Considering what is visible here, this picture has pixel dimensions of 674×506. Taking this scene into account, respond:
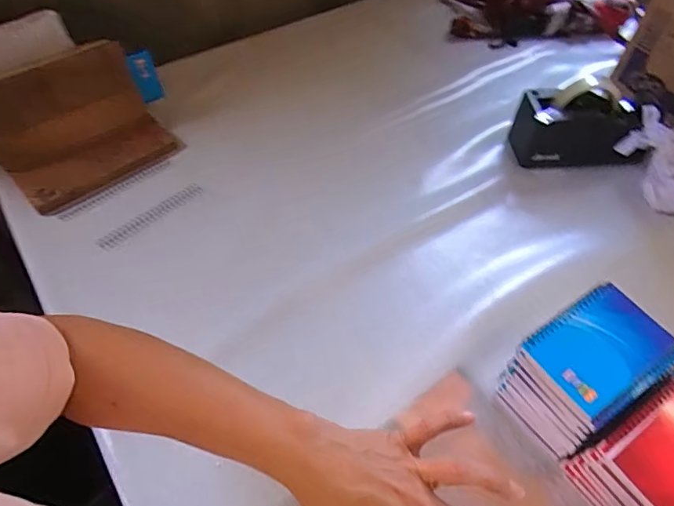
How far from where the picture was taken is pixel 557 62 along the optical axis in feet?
2.75

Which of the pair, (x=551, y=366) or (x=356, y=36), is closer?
(x=551, y=366)

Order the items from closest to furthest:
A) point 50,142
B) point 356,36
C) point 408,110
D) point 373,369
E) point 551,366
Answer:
point 551,366
point 373,369
point 50,142
point 408,110
point 356,36

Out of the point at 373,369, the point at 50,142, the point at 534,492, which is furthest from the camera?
the point at 50,142

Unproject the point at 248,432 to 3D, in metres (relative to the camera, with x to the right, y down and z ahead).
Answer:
(-0.057, 0.117, 0.314)

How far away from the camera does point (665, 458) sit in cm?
38.4

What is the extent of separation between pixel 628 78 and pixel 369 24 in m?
0.47

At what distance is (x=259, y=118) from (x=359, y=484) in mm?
615

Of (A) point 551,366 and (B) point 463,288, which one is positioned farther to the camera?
(B) point 463,288

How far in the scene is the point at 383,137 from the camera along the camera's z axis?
747mm

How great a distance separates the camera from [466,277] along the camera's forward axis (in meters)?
0.58

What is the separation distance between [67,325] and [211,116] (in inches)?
20.17

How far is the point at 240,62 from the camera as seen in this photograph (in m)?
0.83

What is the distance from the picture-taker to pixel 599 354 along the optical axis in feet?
1.40

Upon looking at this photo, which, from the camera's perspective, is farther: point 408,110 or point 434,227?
point 408,110

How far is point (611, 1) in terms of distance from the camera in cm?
89.5

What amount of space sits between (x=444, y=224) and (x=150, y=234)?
0.39 metres

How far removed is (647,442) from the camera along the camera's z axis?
39.3 centimetres

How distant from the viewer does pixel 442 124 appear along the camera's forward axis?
75.8cm

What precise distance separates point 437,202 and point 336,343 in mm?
241

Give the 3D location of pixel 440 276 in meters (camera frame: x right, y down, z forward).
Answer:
(0.129, 0.029, 0.583)

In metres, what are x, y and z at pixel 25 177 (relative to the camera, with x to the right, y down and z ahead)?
(-0.406, -0.099, 0.639)

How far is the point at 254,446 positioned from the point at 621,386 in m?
0.32
